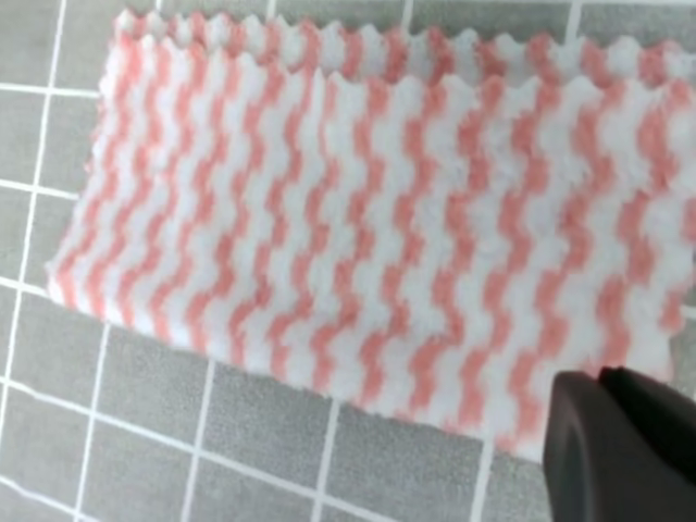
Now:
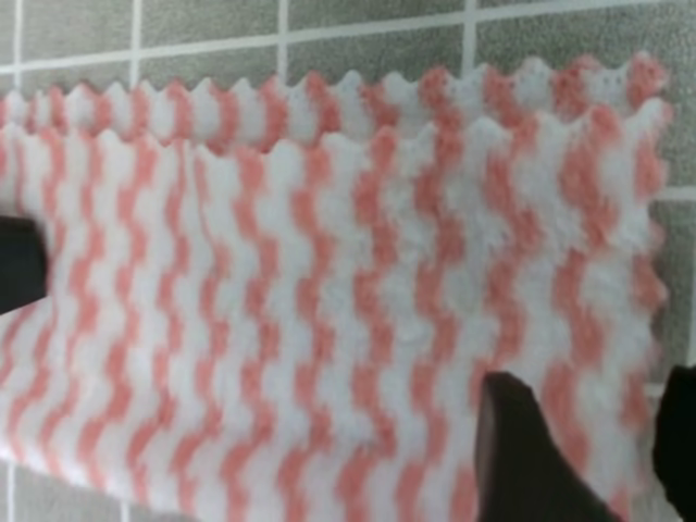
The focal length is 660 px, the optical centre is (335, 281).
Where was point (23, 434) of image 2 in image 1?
[134, 299]
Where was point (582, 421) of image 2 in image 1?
[627, 326]
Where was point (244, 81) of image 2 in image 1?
[370, 26]
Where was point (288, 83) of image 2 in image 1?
[411, 32]
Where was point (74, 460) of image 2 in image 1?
[181, 323]
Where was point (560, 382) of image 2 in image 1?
[613, 294]
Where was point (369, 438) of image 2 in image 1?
[440, 330]
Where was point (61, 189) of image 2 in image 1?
[192, 99]
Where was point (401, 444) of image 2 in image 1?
[470, 336]
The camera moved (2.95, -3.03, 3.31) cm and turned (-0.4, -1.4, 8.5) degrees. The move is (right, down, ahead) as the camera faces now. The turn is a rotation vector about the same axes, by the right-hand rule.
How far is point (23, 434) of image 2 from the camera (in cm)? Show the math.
Match in image 1: (134, 299)
Lens distortion: small
Corrected for the turn = (134, 299) rotated by (0.4, 1.4, -8.5) degrees = (156, 322)
Parallax in x = 156 - 23 = 133 px
Pixels from centre = 156 - 335 = -179 px
Depth = (focal length * move right - pixels from centre * move ahead) / parallax = (660 * 2.95 - (-179) * 3.31) / 133 = (1947 - (-592.49)) / 133 = 2539.49 / 133 = 19.1 cm
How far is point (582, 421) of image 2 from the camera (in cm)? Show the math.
Match in image 1: (627, 326)
Lens distortion: small
Corrected for the turn = (627, 326) rotated by (0.4, 1.4, -8.5) degrees = (650, 277)
Parallax in y = 277 - 421 = -144 px
Pixels from centre = 277 - 281 = -4 px
Depth = (focal length * move down - pixels from centre * move ahead) / parallax = (660 * (-3.03) - (-4) * 3.31) / (-144) = (-1999.8 - (-13.24)) / (-144) = -1986.56 / (-144) = 13.8 cm
